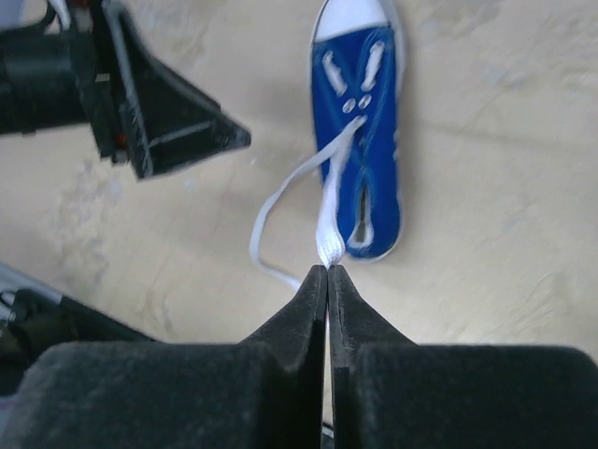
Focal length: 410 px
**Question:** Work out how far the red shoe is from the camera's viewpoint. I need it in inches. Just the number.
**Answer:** not found

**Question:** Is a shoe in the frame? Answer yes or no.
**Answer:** yes

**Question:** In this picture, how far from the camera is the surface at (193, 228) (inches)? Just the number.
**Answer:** 18.2

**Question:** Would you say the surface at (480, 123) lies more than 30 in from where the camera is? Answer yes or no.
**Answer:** no

